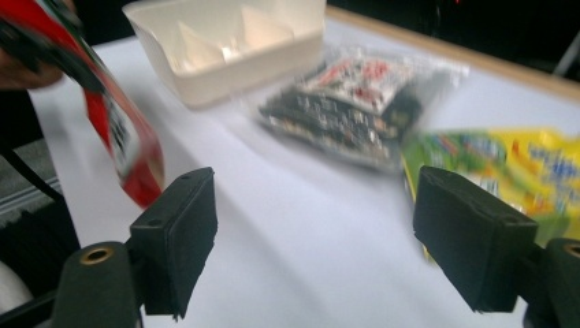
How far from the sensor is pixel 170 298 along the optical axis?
68 millimetres

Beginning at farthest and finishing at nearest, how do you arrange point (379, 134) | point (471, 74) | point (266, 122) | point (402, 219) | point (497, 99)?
point (471, 74), point (497, 99), point (266, 122), point (379, 134), point (402, 219)

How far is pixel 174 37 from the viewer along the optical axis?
1.365 ft

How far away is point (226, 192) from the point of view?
10.57 inches

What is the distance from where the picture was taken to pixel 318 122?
293 millimetres

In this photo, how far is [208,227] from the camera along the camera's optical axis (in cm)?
8.9

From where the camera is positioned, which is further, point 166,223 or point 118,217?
point 118,217

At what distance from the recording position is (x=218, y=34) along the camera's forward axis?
45.4cm

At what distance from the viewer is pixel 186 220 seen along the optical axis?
7.4 centimetres

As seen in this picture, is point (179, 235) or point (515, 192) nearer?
point (179, 235)

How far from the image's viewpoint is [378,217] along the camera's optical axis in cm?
24.2

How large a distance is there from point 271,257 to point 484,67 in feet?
1.455

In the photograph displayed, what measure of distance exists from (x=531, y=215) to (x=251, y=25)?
42.5 cm

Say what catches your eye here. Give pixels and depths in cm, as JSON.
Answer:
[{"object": "red packet", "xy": [129, 149], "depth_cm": 19.2}]

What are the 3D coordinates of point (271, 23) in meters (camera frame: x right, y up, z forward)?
(-0.026, 0.200, 0.423)

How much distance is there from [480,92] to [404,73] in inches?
4.15

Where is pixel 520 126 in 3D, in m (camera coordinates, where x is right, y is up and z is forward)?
(0.252, 0.041, 0.321)

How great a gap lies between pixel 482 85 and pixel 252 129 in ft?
0.995
